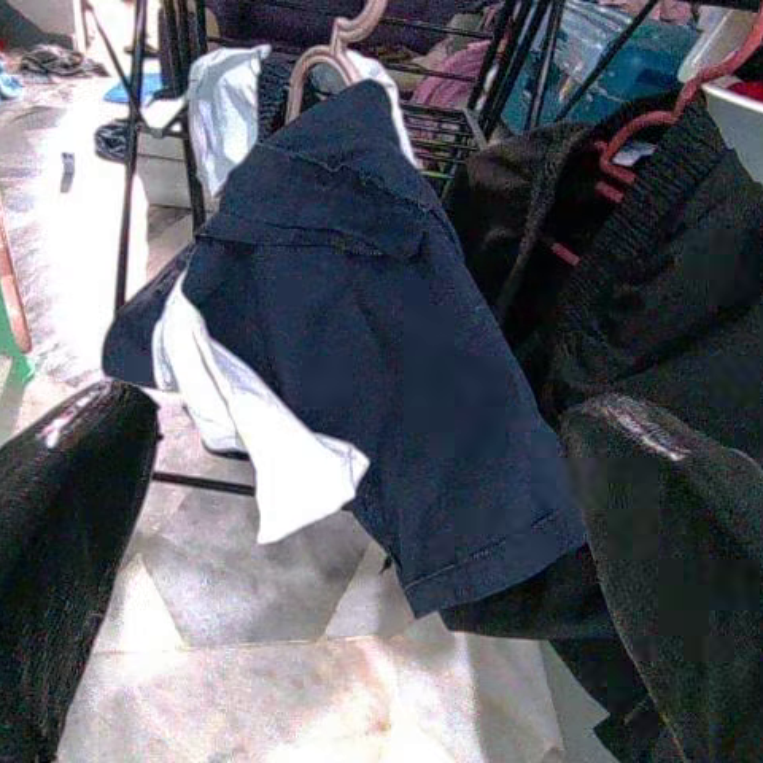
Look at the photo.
**Question:** In the real world, how wide is the navy garment at <328, 277>? Answer in a sentence.
**Answer:** My estimate is 13 centimeters.

**Question:** Depth to the navy garment at <328, 277>, please. Answer in a sentence.
**Answer:** The camera is 35 centimeters from the navy garment at <328, 277>.

**Question:** Okay, and how long is the navy garment at <328, 277>? Tell me briefly.
**Answer:** 27 centimeters end to end.

